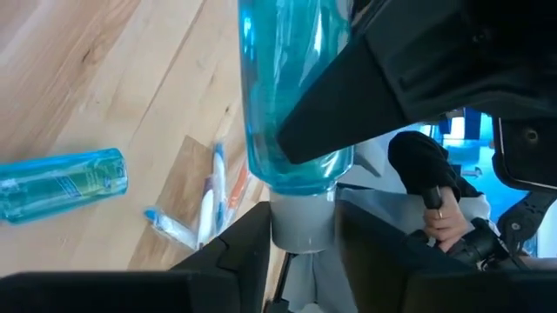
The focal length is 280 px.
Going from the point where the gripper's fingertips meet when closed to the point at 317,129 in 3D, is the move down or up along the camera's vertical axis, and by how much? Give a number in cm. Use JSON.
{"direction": "up", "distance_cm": 2.8}

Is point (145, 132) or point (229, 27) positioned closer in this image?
point (145, 132)

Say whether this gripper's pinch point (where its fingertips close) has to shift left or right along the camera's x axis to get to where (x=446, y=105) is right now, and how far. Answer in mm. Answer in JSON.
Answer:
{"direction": "right", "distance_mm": 37}

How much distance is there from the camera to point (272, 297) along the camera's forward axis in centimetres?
39.3

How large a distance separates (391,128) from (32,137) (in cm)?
20.6

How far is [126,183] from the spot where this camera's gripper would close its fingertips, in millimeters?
153

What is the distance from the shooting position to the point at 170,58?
24.6cm

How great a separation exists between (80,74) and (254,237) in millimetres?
192

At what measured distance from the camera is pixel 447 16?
72 millimetres

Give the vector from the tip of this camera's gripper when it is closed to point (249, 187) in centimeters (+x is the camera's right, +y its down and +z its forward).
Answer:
(-4.7, 1.5, 23.2)

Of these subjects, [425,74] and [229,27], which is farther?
[229,27]

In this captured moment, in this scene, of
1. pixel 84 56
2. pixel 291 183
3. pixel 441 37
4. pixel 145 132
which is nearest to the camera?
pixel 441 37

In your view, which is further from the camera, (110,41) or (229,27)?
(229,27)

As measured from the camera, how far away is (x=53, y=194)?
0.17 m

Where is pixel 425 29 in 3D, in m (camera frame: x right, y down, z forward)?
(0.038, -0.034, 0.073)

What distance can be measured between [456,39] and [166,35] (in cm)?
23.4

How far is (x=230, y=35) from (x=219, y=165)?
0.463 ft

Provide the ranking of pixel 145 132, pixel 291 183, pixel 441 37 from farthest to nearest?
pixel 145 132 > pixel 291 183 > pixel 441 37

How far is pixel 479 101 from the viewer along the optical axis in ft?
0.26

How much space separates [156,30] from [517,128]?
25.5 centimetres

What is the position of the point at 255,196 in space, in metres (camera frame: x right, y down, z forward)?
(-0.031, 0.046, 0.351)

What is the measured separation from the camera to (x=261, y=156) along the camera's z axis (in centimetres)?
9.5

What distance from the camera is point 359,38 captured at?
0.247ft

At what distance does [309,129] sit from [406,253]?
42 mm

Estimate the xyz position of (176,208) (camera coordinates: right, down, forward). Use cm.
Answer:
(-9.6, 4.5, 25.9)

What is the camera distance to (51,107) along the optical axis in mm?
179

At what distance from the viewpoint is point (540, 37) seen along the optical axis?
68 millimetres
